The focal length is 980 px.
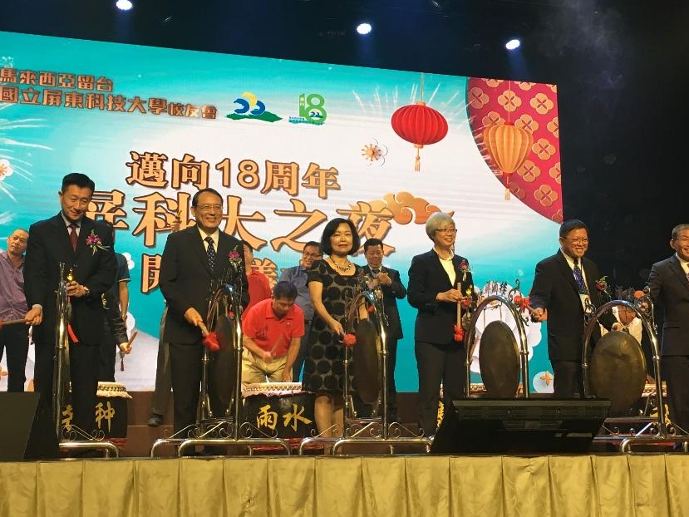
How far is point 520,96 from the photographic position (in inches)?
337

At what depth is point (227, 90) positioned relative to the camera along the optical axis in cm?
787

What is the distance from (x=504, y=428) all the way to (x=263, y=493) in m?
0.82

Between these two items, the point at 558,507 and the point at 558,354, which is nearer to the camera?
the point at 558,507

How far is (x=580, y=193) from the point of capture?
8818 mm

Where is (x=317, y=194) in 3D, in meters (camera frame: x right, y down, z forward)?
(-0.21, -0.52, 7.87)

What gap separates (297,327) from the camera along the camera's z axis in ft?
22.6

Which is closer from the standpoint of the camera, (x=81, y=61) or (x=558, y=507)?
(x=558, y=507)

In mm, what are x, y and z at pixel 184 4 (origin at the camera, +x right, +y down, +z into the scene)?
(-1337, -2115, 8135)

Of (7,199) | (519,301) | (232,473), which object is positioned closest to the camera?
(232,473)

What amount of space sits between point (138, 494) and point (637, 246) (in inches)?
265

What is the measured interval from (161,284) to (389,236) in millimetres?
3526

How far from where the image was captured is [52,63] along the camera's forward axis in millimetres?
7508

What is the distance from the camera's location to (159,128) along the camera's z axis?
764 cm

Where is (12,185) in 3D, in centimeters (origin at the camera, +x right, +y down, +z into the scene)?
(-245, -54, 724)

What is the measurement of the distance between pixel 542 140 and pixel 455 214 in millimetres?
1115

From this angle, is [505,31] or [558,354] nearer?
[558,354]

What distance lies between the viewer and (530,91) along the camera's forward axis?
8.61 metres

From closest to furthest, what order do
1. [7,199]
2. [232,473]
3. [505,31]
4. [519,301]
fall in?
[232,473], [519,301], [7,199], [505,31]

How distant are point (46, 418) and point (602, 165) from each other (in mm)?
6771

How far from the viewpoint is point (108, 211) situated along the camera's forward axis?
741 centimetres

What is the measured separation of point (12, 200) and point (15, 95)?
824 millimetres

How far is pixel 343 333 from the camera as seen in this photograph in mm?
4928
